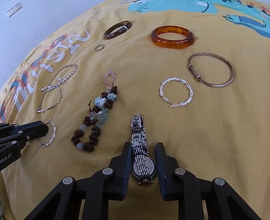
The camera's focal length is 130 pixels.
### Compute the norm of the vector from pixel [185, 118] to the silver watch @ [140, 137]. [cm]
4.7 centimetres.

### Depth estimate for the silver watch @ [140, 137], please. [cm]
11.5 centimetres.

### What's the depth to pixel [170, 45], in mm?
184 millimetres.

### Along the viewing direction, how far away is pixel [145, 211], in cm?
8.2 centimetres.

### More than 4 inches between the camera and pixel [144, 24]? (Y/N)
Y.

